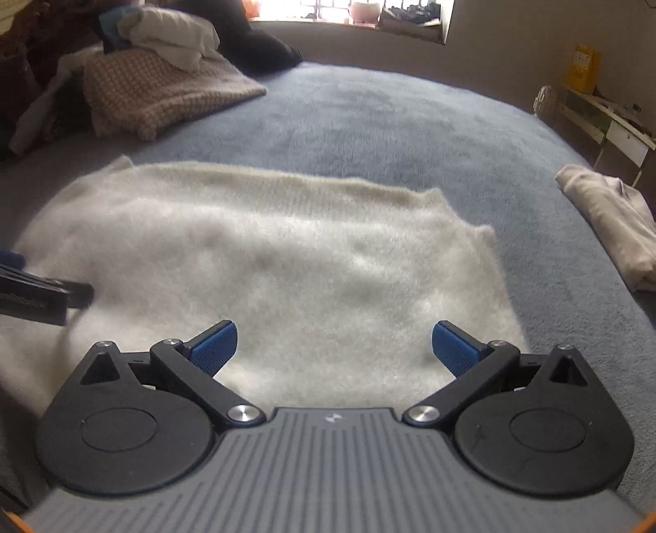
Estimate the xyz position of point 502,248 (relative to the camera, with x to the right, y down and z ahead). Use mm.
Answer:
(170, -3, 276)

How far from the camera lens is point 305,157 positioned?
36.2cm

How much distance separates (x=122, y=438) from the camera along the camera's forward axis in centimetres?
4.0

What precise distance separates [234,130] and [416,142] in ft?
0.90

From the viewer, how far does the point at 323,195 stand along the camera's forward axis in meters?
0.27

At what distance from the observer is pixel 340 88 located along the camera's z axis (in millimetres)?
635

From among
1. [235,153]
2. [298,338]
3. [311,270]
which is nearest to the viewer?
[298,338]

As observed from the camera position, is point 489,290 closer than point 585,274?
Yes

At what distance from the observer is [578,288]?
0.800 ft

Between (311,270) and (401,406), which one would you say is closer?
(401,406)

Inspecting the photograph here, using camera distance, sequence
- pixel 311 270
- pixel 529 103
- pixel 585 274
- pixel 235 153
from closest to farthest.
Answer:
pixel 311 270
pixel 585 274
pixel 235 153
pixel 529 103

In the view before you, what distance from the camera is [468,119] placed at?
584mm

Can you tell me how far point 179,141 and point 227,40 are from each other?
46.6 cm

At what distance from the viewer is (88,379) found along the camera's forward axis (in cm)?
6.1

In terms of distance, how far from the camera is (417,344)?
0.17 meters

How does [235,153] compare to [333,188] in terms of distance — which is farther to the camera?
[235,153]

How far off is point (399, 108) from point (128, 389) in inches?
24.73

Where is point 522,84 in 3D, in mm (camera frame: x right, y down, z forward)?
(1054, -929, 1278)

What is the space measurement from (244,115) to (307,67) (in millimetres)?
501

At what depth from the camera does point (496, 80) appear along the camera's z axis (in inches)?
52.03

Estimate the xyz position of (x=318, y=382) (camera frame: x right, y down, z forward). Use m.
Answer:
(-0.007, 0.067, 0.147)

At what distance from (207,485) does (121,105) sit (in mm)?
563

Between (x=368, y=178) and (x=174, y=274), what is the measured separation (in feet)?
0.76
